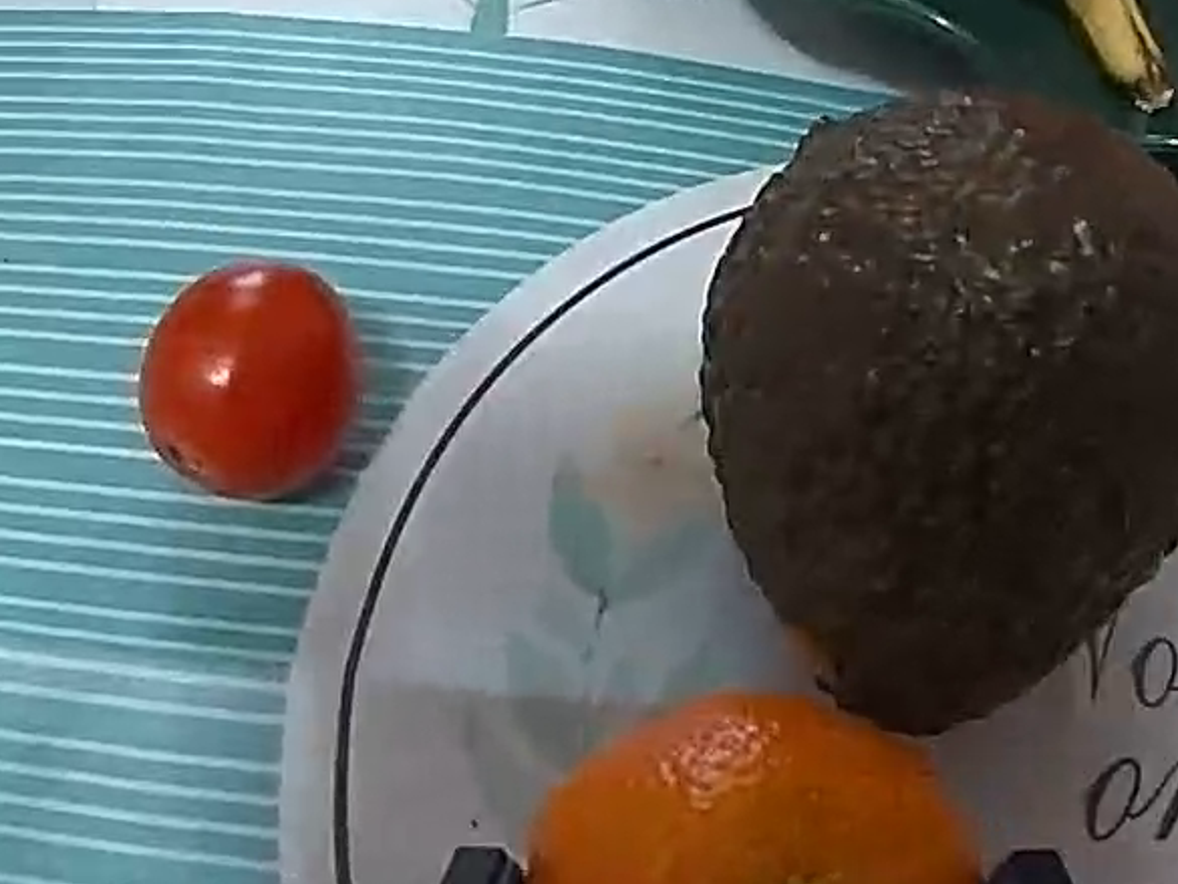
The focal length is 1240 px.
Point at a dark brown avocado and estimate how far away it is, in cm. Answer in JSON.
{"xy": [963, 331], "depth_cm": 11.5}
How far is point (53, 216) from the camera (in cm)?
15.5
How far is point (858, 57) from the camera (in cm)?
20.1
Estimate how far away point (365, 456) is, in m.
0.15
